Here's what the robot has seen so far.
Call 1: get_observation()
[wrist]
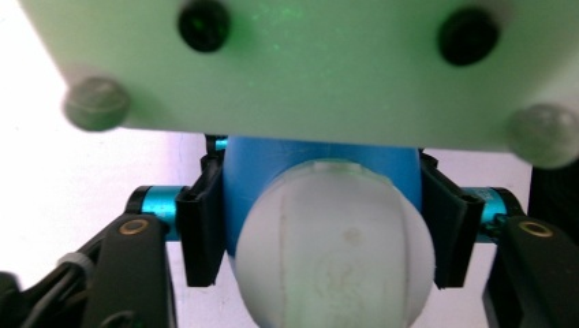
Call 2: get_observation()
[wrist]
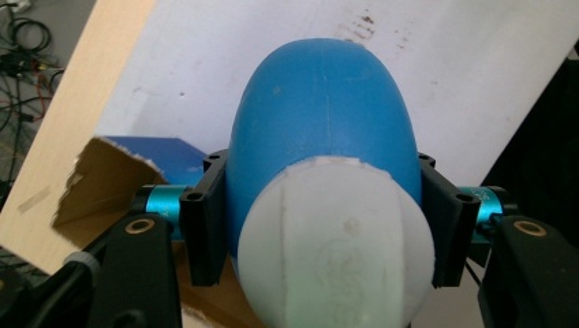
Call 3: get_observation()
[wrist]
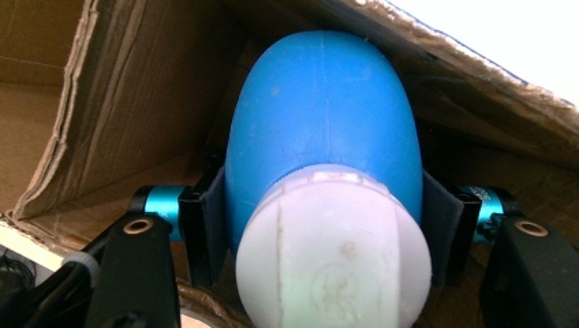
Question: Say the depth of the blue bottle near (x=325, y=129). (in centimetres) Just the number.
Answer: 7.6

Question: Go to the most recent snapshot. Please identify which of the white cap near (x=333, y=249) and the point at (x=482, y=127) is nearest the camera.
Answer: white cap near (x=333, y=249)

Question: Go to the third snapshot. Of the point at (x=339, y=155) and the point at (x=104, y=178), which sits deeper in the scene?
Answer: point at (x=104, y=178)

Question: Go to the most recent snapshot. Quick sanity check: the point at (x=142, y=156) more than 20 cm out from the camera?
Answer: No

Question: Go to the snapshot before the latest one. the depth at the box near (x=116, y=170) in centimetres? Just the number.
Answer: 32.2

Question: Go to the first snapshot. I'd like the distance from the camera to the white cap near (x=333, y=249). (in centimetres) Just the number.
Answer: 5.4

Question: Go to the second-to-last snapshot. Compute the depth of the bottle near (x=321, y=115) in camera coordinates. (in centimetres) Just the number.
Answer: 7.9

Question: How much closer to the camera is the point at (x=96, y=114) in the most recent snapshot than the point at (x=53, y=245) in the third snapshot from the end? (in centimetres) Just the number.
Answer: 18.0

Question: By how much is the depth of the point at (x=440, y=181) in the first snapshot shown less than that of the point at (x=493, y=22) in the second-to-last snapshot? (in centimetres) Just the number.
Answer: 28.2

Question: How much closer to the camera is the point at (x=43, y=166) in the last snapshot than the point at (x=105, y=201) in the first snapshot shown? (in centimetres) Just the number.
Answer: 18.5

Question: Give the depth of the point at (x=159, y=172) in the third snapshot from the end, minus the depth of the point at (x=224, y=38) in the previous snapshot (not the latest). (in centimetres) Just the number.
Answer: -13.8

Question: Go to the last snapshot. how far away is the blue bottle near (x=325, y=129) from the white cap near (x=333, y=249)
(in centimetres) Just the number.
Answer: 3.3

